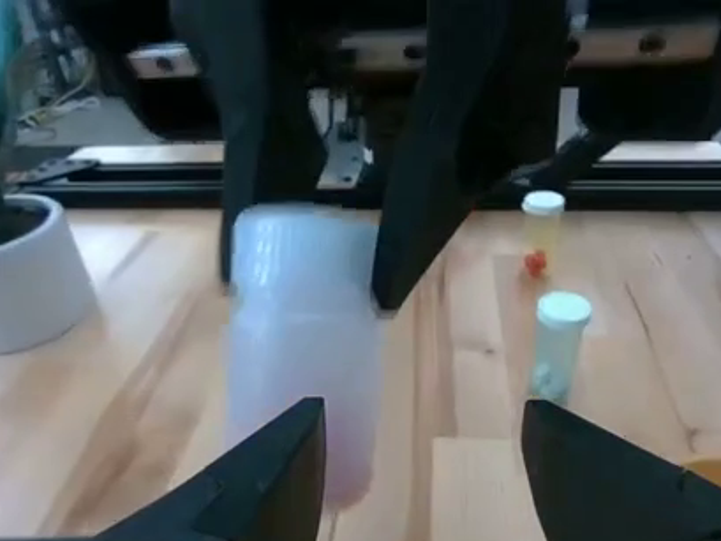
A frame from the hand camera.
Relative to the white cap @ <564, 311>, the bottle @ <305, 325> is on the left in the image.
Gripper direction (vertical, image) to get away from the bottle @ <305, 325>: down.
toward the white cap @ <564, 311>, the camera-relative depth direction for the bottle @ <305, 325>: farther
